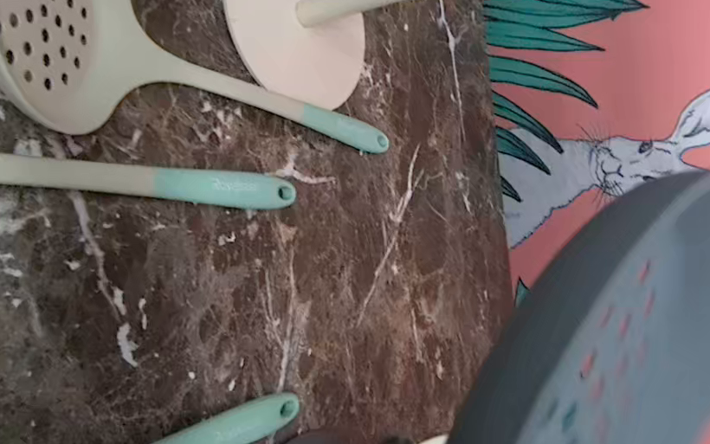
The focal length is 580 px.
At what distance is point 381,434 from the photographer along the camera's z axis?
48.3 cm

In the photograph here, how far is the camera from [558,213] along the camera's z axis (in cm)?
67.6

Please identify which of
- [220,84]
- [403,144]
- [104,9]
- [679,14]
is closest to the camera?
[104,9]

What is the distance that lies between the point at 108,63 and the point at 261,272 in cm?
15.0

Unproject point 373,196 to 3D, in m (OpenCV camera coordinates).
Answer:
(0.018, -0.022, 0.486)

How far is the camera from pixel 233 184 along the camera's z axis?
0.362 metres

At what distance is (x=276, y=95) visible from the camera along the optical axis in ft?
1.273

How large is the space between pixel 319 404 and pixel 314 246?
0.100 meters

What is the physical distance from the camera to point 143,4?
13.11 inches

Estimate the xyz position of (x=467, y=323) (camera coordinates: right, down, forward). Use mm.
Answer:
(117, 92, 595)

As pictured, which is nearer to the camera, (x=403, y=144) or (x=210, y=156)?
(x=210, y=156)

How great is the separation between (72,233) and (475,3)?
1.635 ft

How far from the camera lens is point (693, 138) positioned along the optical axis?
57.2 centimetres

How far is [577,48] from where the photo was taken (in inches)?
25.01

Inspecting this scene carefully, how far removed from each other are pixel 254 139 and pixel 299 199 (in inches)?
2.09

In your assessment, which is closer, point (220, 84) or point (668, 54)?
point (220, 84)

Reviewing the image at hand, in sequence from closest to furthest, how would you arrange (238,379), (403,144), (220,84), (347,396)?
(220,84)
(238,379)
(347,396)
(403,144)

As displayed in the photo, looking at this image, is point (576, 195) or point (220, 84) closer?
point (220, 84)

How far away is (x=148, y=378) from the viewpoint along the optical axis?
0.336 metres

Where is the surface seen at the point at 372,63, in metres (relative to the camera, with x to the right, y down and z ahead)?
(0.016, -0.128, 0.492)

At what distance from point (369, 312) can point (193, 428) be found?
0.548 feet

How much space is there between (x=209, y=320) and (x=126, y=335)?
0.163 ft

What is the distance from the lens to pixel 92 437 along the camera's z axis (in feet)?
1.030
